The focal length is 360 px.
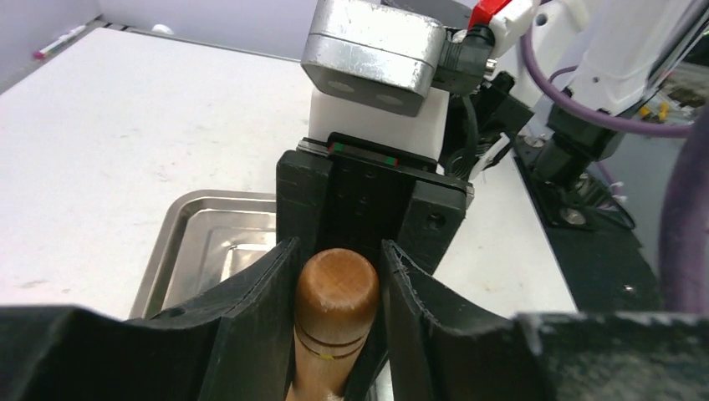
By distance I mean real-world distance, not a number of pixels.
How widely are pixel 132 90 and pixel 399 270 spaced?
55.0cm

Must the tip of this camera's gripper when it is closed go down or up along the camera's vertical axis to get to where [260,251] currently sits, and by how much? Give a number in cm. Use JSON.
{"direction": "down", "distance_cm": 2.9}

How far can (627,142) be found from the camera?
25.89 inches

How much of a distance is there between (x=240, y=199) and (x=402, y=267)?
327 mm

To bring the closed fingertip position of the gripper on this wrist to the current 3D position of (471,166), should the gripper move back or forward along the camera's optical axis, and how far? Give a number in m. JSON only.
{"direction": "forward", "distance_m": 0.107}

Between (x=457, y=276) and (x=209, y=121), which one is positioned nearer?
(x=457, y=276)

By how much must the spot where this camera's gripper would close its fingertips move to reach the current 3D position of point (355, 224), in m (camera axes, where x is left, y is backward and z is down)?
(-0.007, -0.021, -0.008)

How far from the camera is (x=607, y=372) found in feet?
0.099

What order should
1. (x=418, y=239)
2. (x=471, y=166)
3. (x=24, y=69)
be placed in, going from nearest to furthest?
(x=418, y=239)
(x=471, y=166)
(x=24, y=69)

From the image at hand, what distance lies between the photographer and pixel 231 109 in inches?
20.43

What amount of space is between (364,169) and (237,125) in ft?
1.284

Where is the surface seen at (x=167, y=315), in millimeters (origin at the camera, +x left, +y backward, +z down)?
(36, -71, 22)

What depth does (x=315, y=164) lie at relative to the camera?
14.5 cm

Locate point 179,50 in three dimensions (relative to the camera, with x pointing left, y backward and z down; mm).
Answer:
(295, -612, -264)

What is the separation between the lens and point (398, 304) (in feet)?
0.291

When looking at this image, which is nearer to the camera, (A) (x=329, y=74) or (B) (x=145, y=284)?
(A) (x=329, y=74)

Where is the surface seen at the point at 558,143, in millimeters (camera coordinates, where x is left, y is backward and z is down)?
(-273, -477, -82)

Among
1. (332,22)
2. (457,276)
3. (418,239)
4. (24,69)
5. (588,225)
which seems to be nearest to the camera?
(332,22)

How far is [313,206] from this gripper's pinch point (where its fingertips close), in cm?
2.0

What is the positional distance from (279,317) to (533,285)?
0.364 metres

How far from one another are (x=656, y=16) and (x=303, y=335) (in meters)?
0.407

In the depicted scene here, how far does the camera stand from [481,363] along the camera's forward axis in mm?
39

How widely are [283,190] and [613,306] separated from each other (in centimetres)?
40.9

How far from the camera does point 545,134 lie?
61.7cm

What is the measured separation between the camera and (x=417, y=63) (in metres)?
0.107

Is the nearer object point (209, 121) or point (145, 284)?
point (145, 284)

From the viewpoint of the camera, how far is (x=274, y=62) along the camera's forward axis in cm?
64.1
